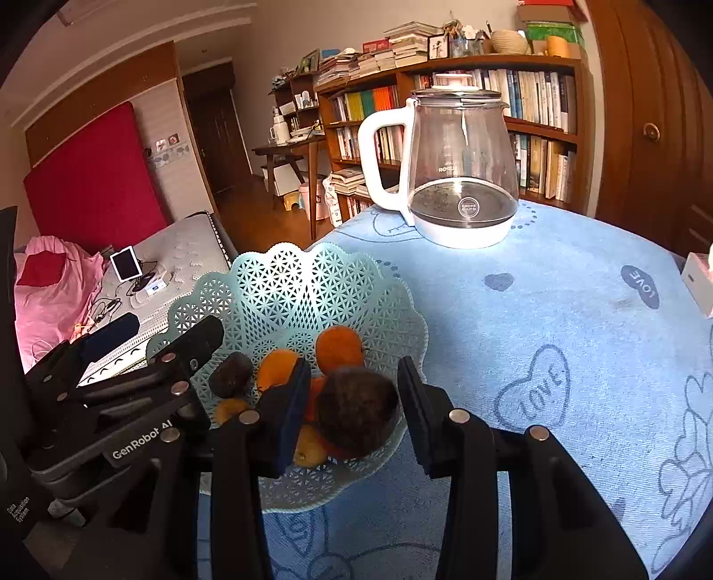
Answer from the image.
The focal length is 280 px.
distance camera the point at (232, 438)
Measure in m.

roughly 0.07m

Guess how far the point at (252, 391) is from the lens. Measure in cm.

roughly 19cm

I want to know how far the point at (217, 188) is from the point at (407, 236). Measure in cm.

roughly 525cm

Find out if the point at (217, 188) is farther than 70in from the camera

yep

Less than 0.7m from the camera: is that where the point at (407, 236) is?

yep

